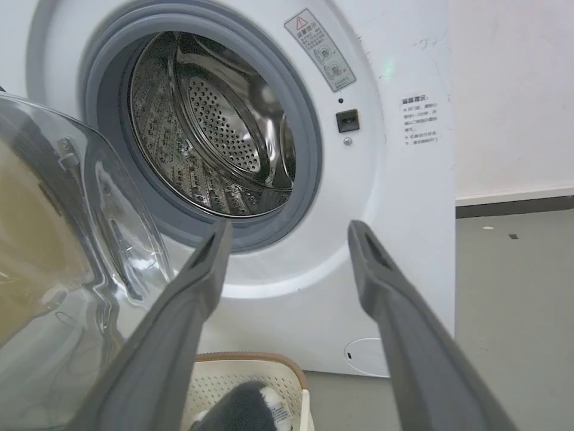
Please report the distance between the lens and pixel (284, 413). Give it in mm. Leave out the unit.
425

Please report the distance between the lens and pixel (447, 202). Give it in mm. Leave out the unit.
309

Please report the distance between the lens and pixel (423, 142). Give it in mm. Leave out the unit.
281

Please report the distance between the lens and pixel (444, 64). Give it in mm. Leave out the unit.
244

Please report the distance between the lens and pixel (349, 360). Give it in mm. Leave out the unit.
507

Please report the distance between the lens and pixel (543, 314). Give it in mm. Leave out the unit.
552

